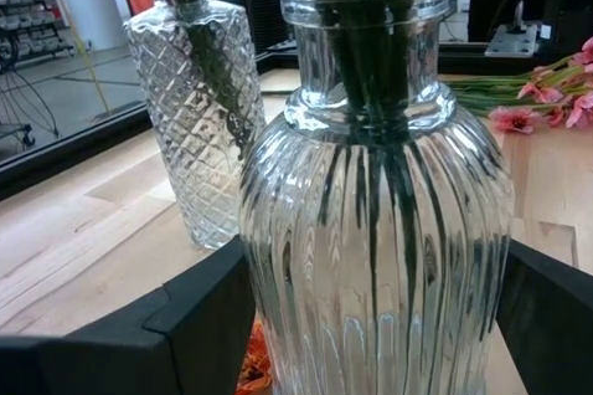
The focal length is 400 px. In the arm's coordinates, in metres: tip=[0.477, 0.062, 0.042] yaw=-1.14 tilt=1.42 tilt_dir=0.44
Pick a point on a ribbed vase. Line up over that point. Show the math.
Ribbed vase: pixel (378, 241)
Spot straight below the gripper: (377, 394)
Error right in the picture ≈ -0.001 m
Error up in the picture ≈ -0.027 m (measured in the arm's xy plane; from this camera angle, the point appears above the landing spot)
Picture right, in the arm's axes = (cos(yaw), sin(yaw)) = (cos(-1.14), sin(-1.14)) = (0.418, -0.909)
Picture up, in the arm's axes = (-sin(yaw), cos(yaw)) = (0.909, 0.418)
Move = error right × picture right + error up × picture up = -0.001 × (0.418, -0.909) + (-0.027) × (0.909, 0.418) = (-0.025, -0.010) m
New position = tip + move = (0.477, 0.062) + (-0.025, -0.010) = (0.452, 0.052) m
Length of the move = √((-0.025)² + (-0.010)²) = 0.027 m
Lined up already (within 0.02 m)? 0.027 ≥ 0.02, so no
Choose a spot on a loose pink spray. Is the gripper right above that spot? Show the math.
Loose pink spray: pixel (570, 86)
Spot straight below the gripper: (377, 394)
Error right in the picture ≈ 0.174 m
Error up in the picture ≈ 0.230 m
Picture right, in the arm's axes = (cos(yaw), sin(yaw)) = (cos(-1.14), sin(-1.14)) = (0.418, -0.909)
Picture up, in the arm's axes = (-sin(yaw), cos(yaw)) = (0.909, 0.418)
Move = error right × picture right + error up × picture up = 0.174 × (0.418, -0.909) + 0.230 × (0.909, 0.418) = (0.282, -0.062) m
New position = tip + move = (0.477, 0.062) + (0.282, -0.062) = (0.759, 0.000) m
Length of the move = √(0.282² + (-0.062)²) = 0.289 m
Lined up (within 0.02 m)? 0.289 ≥ 0.02, so no
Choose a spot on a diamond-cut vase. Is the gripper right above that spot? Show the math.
Diamond-cut vase: pixel (191, 103)
Spot straight below the gripper: (377, 394)
Error right in the picture ≈ -0.075 m
Error up in the picture ≈ 0.088 m
Picture right, in the arm's axes = (cos(yaw), sin(yaw)) = (cos(-1.14), sin(-1.14)) = (0.418, -0.909)
Picture up, in the arm's axes = (-sin(yaw), cos(yaw)) = (0.909, 0.418)
Move = error right × picture right + error up × picture up = -0.075 × (0.418, -0.909) + 0.088 × (0.909, 0.418) = (0.049, 0.105) m
New position = tip + move = (0.477, 0.062) + (0.049, 0.105) = (0.526, 0.167) m
Length of the move = √(0.049² + 0.105²) = 0.116 m
Lined up (within 0.02 m)? 0.116 ≥ 0.02, so no
